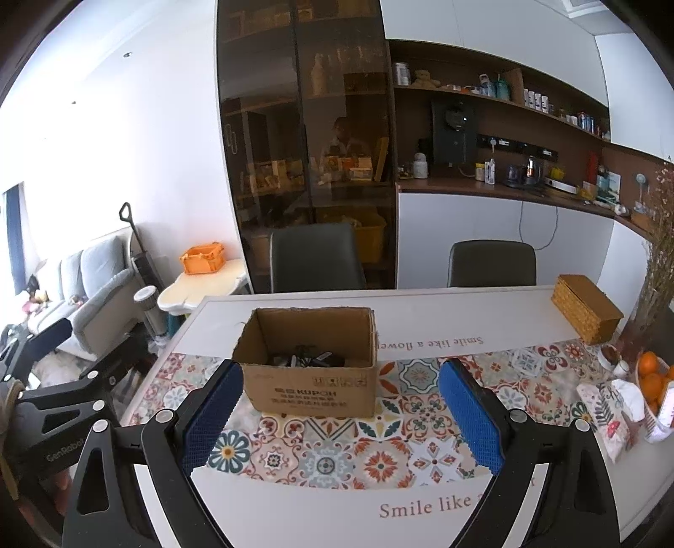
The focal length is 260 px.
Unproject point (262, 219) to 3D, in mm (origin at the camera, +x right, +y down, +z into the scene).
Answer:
(-424, -384, 1329)

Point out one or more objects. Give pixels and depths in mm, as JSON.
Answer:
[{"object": "table", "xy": [325, 506], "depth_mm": 295}, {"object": "patterned runner", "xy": [379, 455], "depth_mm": 368}]

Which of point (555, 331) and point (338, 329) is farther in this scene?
point (555, 331)

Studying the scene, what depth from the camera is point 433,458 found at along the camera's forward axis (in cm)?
34.8

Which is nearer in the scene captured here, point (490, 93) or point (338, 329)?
point (338, 329)

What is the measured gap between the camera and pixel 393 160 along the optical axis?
1082 mm

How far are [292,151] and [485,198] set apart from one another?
3.107ft

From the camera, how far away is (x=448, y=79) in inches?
40.05

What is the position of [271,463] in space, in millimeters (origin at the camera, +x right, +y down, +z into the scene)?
(-119, 297, 362)

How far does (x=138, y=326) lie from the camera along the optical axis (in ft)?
5.662

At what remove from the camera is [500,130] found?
114.5cm

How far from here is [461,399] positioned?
89 millimetres

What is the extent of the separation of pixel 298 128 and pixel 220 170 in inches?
28.68

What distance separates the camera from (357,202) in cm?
127.5

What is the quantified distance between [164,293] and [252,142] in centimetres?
108.8

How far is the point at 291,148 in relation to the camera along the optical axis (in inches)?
43.70

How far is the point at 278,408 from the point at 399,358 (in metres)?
0.284

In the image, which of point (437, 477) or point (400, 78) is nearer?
point (437, 477)
